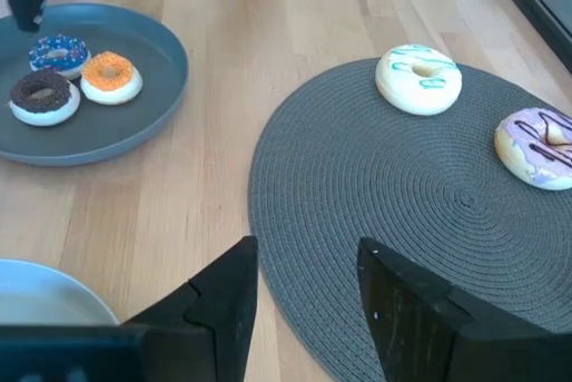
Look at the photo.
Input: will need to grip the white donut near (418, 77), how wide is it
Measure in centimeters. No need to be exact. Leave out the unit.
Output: 8
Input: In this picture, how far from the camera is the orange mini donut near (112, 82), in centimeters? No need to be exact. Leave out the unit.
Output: 31
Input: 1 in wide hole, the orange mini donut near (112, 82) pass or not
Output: no
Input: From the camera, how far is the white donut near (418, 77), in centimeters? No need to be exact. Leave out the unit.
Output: 34
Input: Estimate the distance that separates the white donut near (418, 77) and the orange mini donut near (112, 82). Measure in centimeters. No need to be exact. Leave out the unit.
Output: 28
